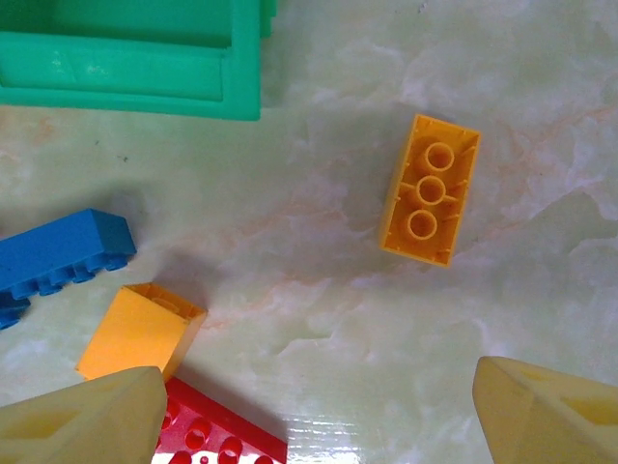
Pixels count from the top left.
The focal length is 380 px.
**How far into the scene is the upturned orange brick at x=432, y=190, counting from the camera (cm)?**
17.3 cm

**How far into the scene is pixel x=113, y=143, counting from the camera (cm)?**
18.8 cm

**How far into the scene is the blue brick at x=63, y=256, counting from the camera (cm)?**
15.2 cm

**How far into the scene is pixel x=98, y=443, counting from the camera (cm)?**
6.7 cm

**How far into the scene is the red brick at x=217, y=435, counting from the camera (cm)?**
16.2 cm

